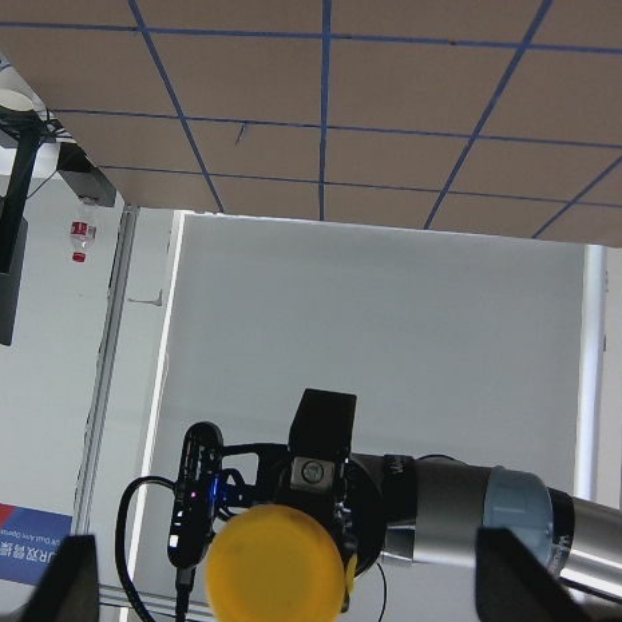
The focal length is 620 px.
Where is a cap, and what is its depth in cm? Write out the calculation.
Pixel: (276, 567)
Edge pixels: (205, 573), (345, 573)
Size in the image = 345 - 205 = 140 px
True size ~ 6.3 cm
Distance = focal length * true size / size in the image = 620 * 6.3 / 140 = 27.9 cm
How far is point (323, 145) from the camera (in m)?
1.098
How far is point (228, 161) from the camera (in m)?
1.214
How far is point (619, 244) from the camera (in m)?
1.390
